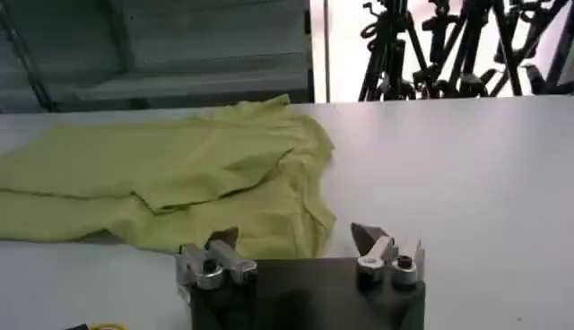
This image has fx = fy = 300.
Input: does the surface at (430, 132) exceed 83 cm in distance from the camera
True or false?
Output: False
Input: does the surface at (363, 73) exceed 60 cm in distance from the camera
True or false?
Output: True
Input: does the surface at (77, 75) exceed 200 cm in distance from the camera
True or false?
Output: False
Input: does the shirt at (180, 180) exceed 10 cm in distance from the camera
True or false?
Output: True
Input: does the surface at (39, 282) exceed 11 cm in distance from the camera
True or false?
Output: True
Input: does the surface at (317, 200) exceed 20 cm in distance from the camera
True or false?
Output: True
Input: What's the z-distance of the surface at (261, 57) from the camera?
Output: 121.4 cm
